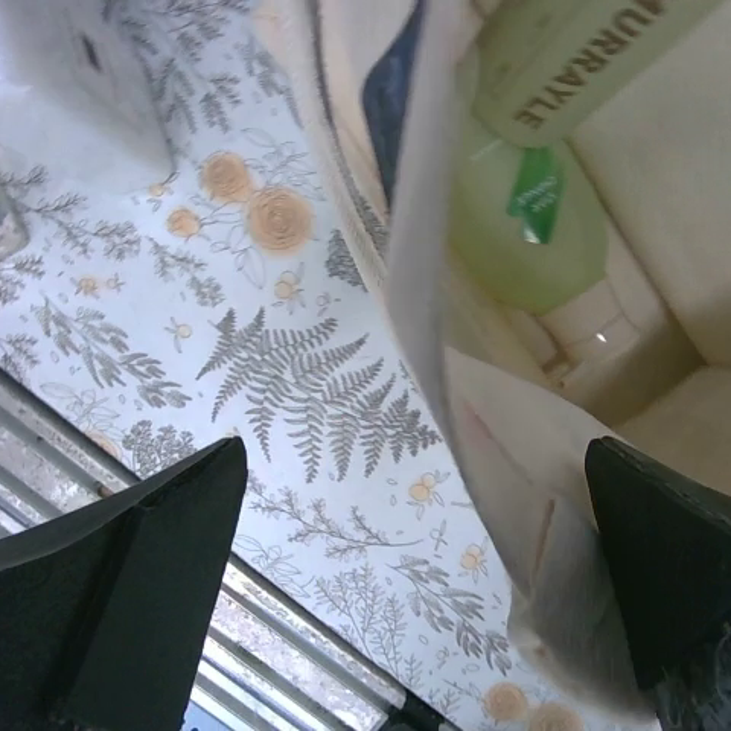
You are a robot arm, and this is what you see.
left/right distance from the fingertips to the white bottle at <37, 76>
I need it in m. 0.140 m left
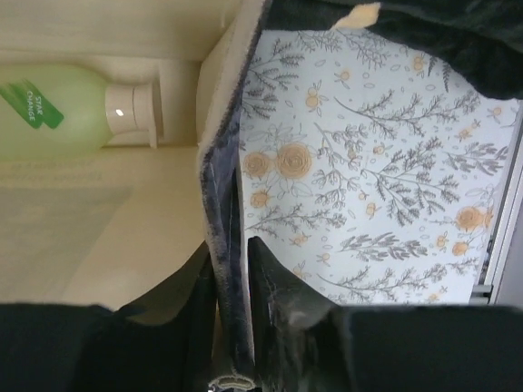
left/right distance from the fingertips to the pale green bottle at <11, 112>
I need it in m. 0.191 m left
